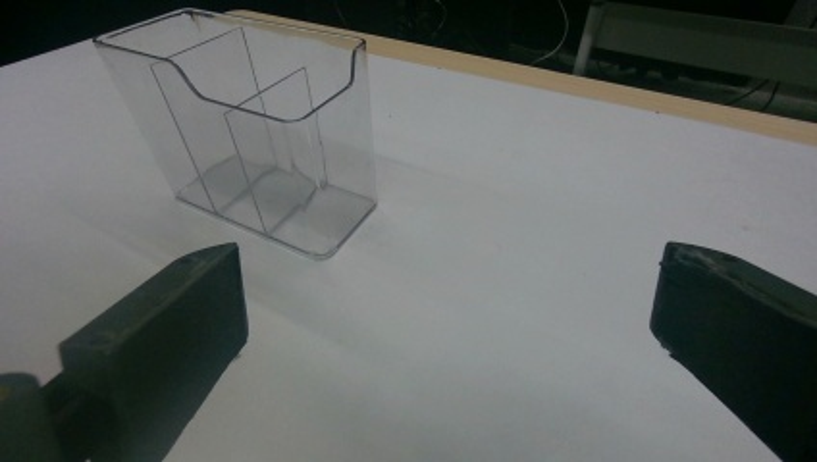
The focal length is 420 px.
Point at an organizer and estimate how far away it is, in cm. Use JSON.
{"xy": [228, 64], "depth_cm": 24.1}
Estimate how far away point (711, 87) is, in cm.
163.5
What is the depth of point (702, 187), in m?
0.273
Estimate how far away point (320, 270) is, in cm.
22.9
